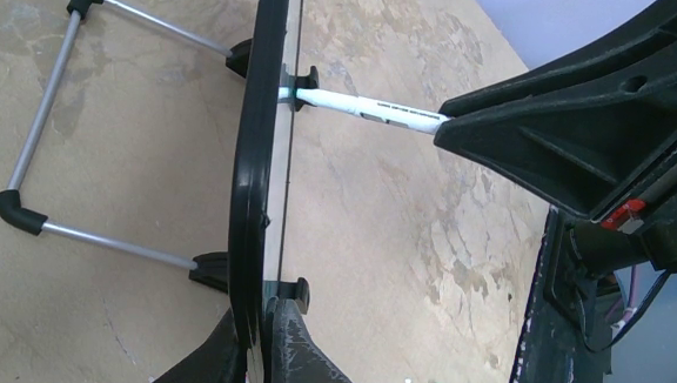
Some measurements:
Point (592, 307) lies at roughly 54.8 cm from the camera.
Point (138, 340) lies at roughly 24.2 cm from the camera.
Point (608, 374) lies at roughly 52.1 cm from the camera.
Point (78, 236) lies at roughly 24.1 cm from the camera.
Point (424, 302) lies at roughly 39.5 cm from the camera.
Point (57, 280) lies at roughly 22.8 cm from the camera.
